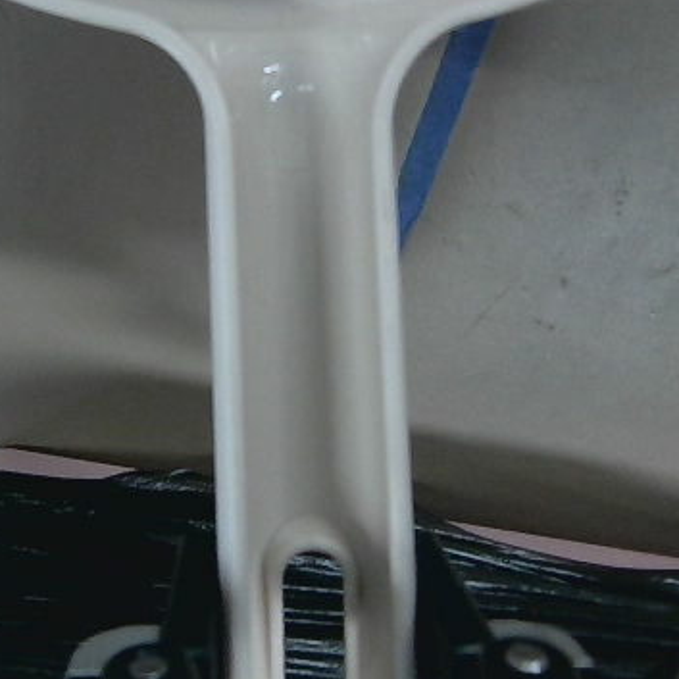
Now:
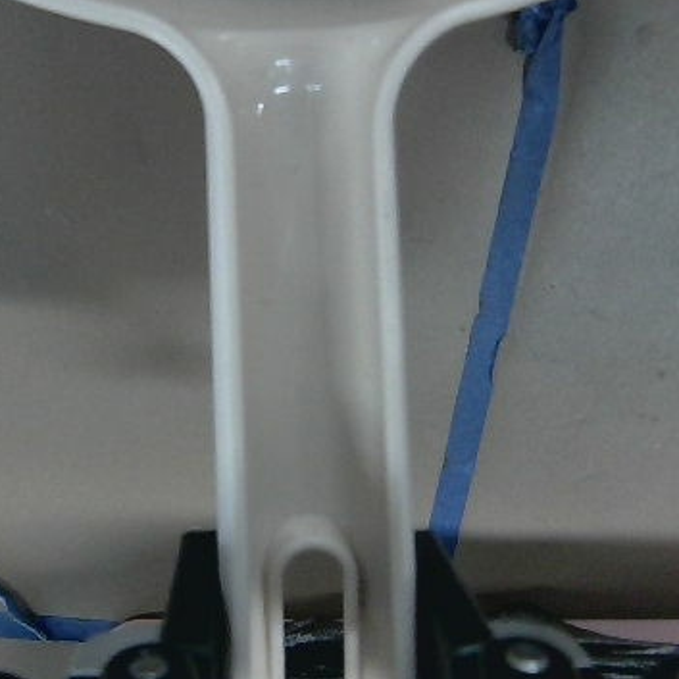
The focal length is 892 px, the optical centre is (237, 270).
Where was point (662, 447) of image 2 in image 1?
[554, 357]
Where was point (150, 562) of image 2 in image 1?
[33, 392]
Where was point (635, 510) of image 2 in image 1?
[518, 418]
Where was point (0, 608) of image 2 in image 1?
out of view
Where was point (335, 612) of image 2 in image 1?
on the gripper
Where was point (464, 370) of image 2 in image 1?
hidden
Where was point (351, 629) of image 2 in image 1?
on the gripper
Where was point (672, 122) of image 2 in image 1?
[614, 25]
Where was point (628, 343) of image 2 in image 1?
[537, 245]
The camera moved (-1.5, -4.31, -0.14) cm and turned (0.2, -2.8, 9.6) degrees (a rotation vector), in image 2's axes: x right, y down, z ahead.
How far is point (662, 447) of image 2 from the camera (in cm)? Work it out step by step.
Match in image 1: (554, 357)
Lens distortion: small
Without the rotation = (554, 357) rotated by (-0.2, 2.8, -9.6) degrees = (615, 303)
Shift in y = 303 − 447 = -144 px
Pixels from centre = 303 − 270 = 33 px
Depth = (focal length × move down − pixels from centre × move ahead) ÷ shift = (892 × (-4.31) − 33 × (-0.14)) ÷ (-144) = (-3844.52 − (-4.62)) ÷ (-144) = -3839.9 ÷ (-144) = 26.7 cm
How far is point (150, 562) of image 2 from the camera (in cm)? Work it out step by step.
Match in image 1: (33, 392)
Lens distortion: small
Without the rotation = (33, 392) rotated by (-0.2, 2.8, -9.6) degrees = (101, 422)
Shift in y = 422 − 562 = -140 px
Pixels from centre = 422 − 270 = 152 px
Depth = (focal length × move down − pixels from centre × move ahead) ÷ shift = (892 × (-4.31) − 152 × (-0.14)) ÷ (-140) = (-3844.52 − (-21.28)) ÷ (-140) = -3823.24 ÷ (-140) = 27.3 cm
